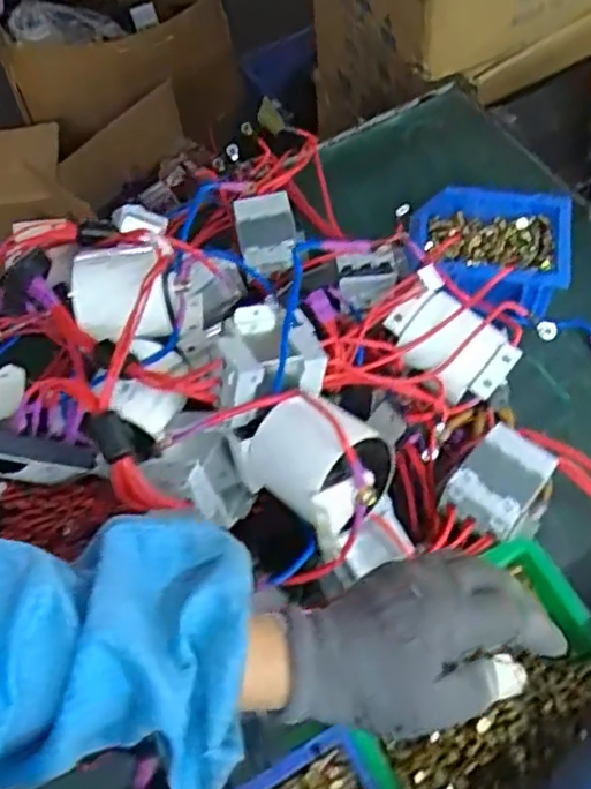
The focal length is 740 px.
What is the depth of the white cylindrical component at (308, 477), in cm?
54.7
